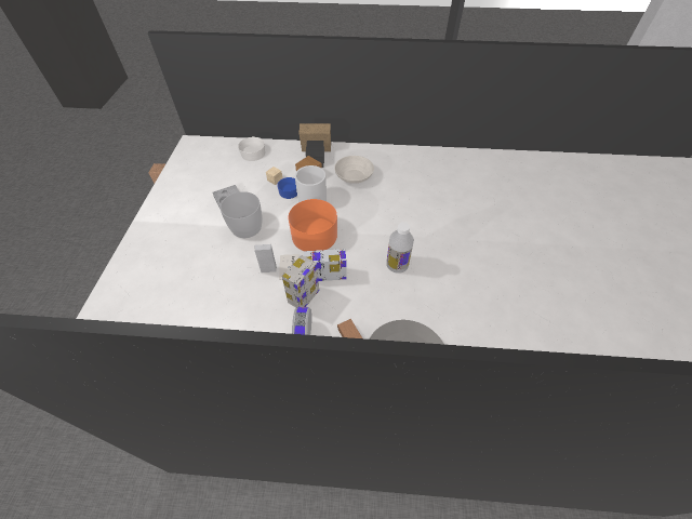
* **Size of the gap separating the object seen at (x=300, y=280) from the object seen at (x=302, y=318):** 0.018m
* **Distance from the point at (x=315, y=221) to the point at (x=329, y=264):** 0.233m
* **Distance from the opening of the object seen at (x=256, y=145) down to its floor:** 0.032m
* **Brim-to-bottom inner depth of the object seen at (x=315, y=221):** 0.076m
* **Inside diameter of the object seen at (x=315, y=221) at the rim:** 0.135m
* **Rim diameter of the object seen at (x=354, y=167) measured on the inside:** 0.127m
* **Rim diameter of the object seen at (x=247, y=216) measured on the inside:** 0.106m
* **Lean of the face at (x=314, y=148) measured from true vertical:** 88 degrees
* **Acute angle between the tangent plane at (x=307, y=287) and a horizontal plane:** 90 degrees
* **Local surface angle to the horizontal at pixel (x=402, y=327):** 32 degrees
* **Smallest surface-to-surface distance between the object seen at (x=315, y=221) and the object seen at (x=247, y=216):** 0.086m
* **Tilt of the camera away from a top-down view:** 38 degrees
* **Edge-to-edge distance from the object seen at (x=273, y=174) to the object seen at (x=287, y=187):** 0.025m
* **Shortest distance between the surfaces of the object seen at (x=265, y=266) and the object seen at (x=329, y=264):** 0.082m
